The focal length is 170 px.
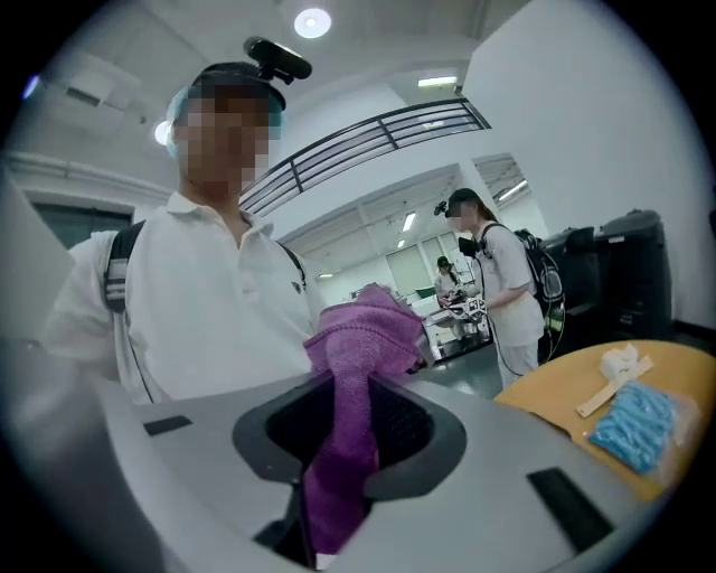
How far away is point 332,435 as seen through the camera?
0.091 metres

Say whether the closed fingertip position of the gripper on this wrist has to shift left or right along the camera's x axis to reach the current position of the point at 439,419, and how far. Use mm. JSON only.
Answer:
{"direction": "right", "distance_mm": 43}

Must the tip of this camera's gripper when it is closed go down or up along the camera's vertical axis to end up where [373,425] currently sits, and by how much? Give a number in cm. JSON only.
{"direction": "down", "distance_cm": 3.8}

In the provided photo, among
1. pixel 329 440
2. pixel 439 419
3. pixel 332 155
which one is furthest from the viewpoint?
pixel 332 155

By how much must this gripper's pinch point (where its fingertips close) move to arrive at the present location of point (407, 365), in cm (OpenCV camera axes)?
(4.5, 0.1, 0.4)

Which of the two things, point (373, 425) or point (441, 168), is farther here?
point (441, 168)

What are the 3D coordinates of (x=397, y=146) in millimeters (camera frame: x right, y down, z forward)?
(651, -2112, 2010)

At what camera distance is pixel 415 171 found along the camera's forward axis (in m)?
1.844

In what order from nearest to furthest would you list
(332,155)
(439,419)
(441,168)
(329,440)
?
(439,419) < (329,440) < (441,168) < (332,155)

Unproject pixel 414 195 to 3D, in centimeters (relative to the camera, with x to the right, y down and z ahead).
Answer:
(97.7, -150.7, 242.0)

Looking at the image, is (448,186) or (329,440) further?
(448,186)

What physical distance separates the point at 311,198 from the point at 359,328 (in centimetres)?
263.6

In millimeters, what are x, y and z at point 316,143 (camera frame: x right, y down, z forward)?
(-597, -2317, 2169)

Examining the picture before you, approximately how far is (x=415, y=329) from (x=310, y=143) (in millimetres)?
3197

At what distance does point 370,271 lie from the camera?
4.705 m

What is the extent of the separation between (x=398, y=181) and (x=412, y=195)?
60.5 cm

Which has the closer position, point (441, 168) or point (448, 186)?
point (441, 168)

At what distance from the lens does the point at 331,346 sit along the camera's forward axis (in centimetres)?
10.5

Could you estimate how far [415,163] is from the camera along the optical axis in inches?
72.16

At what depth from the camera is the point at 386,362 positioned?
106 millimetres

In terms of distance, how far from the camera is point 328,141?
2205 mm

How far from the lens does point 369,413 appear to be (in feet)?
0.307

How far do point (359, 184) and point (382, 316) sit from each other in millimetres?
2425

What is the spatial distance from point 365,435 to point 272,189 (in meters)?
3.243

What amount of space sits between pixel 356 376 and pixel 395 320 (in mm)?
44

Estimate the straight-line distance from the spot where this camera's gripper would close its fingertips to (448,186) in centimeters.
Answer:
337.1

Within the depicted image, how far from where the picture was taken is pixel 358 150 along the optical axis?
2.161 metres
